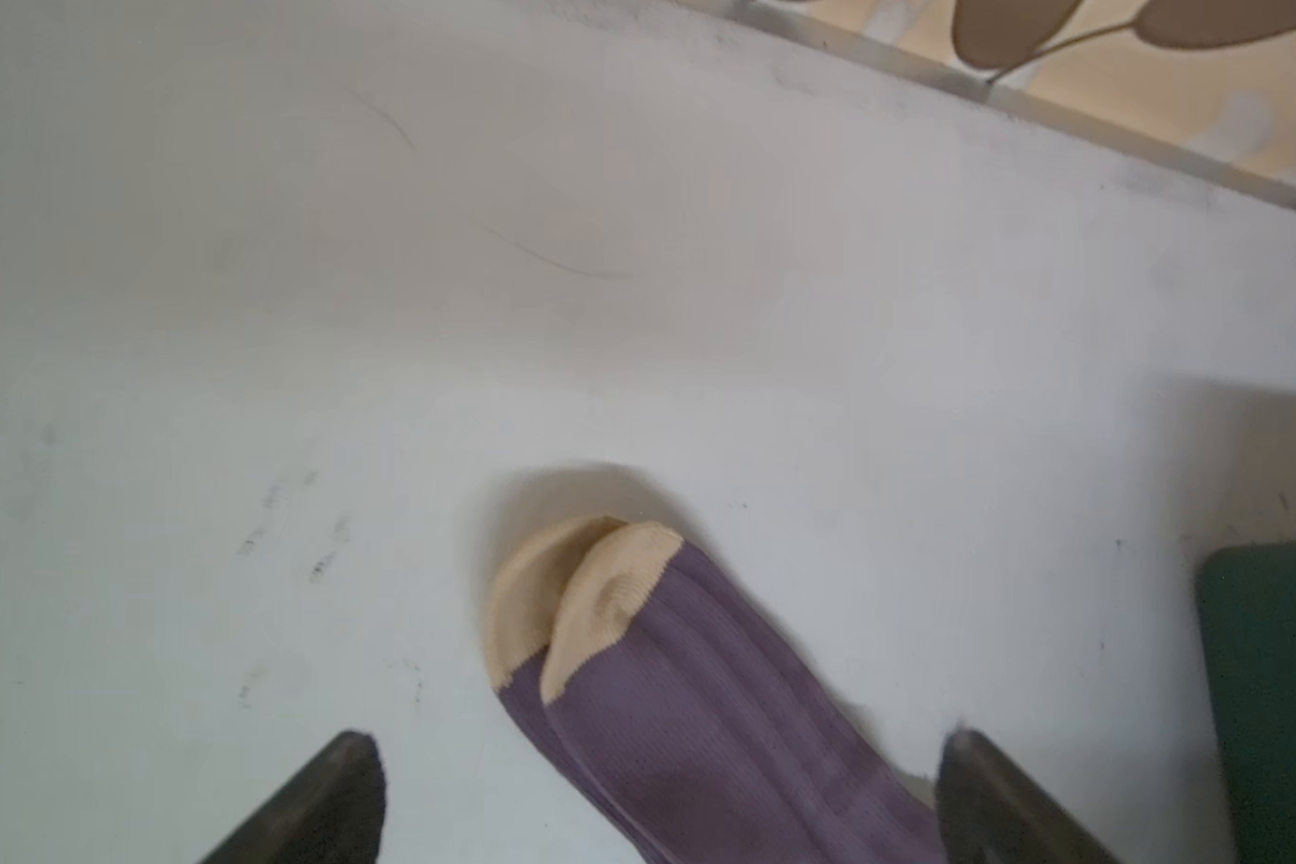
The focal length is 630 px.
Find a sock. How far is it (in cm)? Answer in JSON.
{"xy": [692, 713], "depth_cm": 24.5}
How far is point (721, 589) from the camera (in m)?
0.257
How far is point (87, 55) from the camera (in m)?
0.238
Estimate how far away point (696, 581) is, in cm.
25.4
